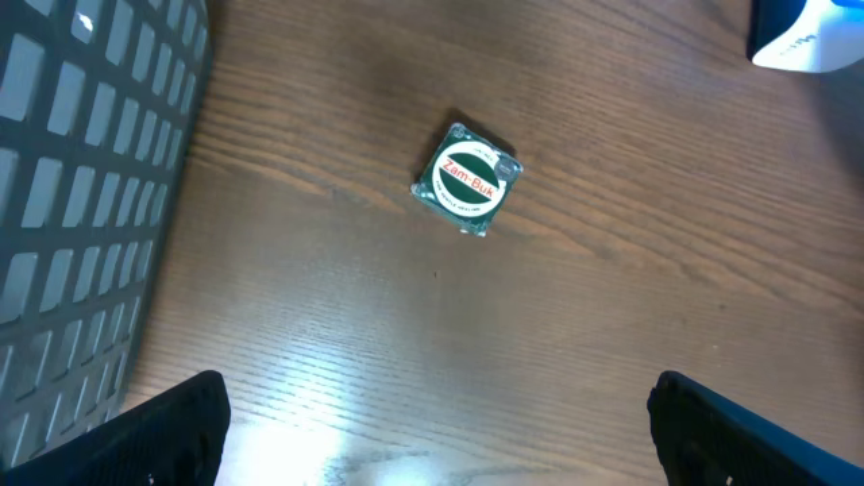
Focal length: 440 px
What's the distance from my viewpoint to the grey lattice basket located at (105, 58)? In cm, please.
17.8 centimetres

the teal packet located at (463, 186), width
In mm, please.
60 millimetres

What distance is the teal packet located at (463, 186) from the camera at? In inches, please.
12.7 inches

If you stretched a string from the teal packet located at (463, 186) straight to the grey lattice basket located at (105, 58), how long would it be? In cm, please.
21.6 centimetres

